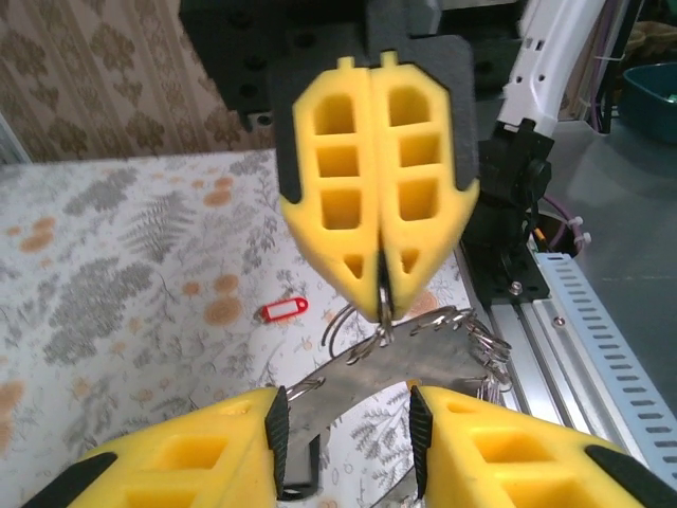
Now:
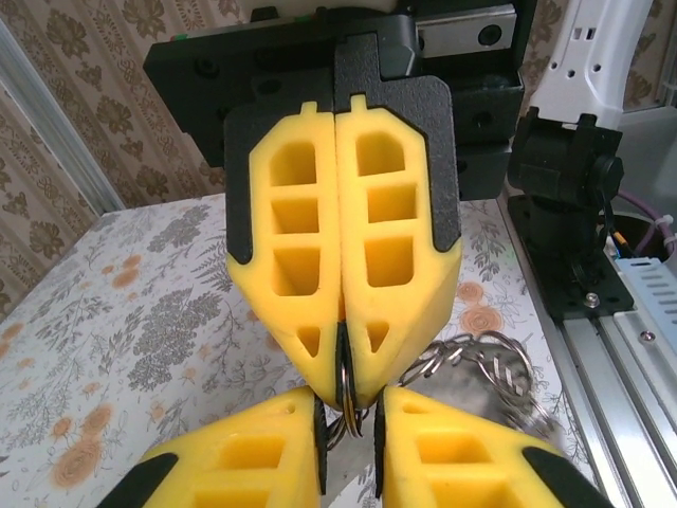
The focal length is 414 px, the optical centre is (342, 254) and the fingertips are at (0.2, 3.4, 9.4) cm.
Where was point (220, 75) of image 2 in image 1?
[252, 25]
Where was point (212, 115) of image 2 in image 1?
[241, 66]
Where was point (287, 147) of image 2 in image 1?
[327, 99]
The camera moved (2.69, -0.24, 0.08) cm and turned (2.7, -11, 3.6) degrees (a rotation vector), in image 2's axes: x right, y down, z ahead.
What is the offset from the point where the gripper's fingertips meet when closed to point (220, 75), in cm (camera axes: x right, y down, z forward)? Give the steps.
Same point in image 1: (252, 25)
Lens distortion: small
Corrected for the turn = (252, 25) rotated by (-2.7, 11, -3.6) degrees = (321, 59)
Shift in x = 321 - 220 = 101 px
Pixels from centre = 321 - 342 = -21 px
Depth = (focal length × move right - pixels from centre × move ahead) / shift = (414 × 2.69 - (-21) × 0.08) / 101 = (1113.66 - (-1.68)) / 101 = 1115.34 / 101 = 11.0 cm
Right of the camera = (x - centre x) × depth / focal length = (220 - 342) × 11.0 / 414 = -3.2 cm
Down from the camera = (y - centre y) × depth / focal length = (75 - 254) × 11.0 / 414 = -4.8 cm
Offset = (right, down, depth) - fingertips = (-3.2, -4.8, 11.0) - (0.2, 3.4, 9.4) = (-3.4, -8.2, 1.6) cm
Would closing now pinch that exact spot? no
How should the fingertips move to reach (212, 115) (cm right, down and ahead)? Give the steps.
Same point in image 1: (241, 66)
Lens distortion: small
Corrected for the turn = (241, 66) rotated by (-2.7, 11, -3.6) degrees = (313, 98)
Shift in x = 313 - 212 = 101 px
Pixels from centre = 313 - 342 = -29 px
Depth = (focal length × move right - pixels from centre × move ahead) / shift = (414 × 2.69 - (-29) × 0.08) / 101 = (1113.66 - (-2.32)) / 101 = 1115.98 / 101 = 11.0 cm
Right of the camera = (x - centre x) × depth / focal length = (212 - 342) × 11.0 / 414 = -3.5 cm
Down from the camera = (y - centre y) × depth / focal length = (115 - 254) × 11.0 / 414 = -3.7 cm
Offset = (right, down, depth) - fingertips = (-3.5, -3.7, 11.0) - (0.2, 3.4, 9.4) = (-3.7, -7.1, 1.6) cm
Would closing now pinch that exact spot? no
